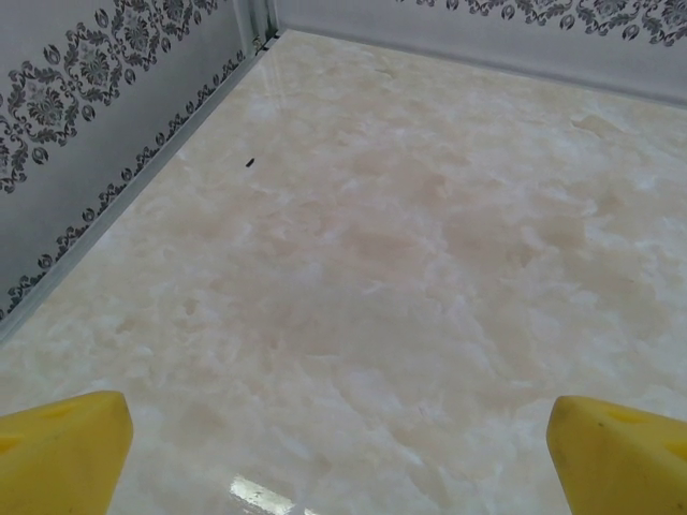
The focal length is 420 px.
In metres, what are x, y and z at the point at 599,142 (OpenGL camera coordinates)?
(0.246, 0.111, -0.391)

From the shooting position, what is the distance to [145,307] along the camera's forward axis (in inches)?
12.60

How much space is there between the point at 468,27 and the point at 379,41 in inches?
4.15

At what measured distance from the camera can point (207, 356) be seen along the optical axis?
0.296 m

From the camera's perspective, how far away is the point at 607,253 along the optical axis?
12.76 inches

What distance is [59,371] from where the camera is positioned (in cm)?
29.5

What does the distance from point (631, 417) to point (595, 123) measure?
0.413 metres

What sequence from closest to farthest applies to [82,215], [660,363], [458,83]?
1. [660,363]
2. [82,215]
3. [458,83]

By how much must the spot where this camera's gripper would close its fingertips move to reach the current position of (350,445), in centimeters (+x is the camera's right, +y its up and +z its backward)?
(0.8, -8.0, -16.6)

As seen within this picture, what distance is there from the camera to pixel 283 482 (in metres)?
0.251

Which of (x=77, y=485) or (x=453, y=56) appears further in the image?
(x=453, y=56)

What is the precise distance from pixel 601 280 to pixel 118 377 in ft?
1.167

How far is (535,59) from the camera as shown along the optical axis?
1.518 ft

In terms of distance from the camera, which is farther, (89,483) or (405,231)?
(405,231)

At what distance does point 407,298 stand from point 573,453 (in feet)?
0.747

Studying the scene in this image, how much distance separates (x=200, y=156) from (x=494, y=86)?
0.312 m

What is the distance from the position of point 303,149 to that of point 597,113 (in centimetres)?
29.2

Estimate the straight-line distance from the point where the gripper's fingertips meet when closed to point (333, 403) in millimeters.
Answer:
190

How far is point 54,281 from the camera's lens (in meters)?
0.339

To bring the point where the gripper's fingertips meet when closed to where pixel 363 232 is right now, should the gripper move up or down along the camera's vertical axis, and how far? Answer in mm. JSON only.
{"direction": "up", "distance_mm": 58}

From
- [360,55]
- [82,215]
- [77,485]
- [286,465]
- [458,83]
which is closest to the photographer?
[77,485]

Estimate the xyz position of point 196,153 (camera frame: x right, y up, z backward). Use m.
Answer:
(-0.135, 0.104, -0.407)

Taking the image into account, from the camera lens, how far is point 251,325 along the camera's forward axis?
30.7 cm

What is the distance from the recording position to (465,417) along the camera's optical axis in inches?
10.42

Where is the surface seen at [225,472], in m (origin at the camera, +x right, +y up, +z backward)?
(-0.067, -0.129, -0.255)

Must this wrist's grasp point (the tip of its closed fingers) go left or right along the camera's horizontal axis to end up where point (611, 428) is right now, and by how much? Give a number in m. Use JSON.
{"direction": "right", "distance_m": 0.048}

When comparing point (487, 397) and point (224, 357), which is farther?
point (224, 357)
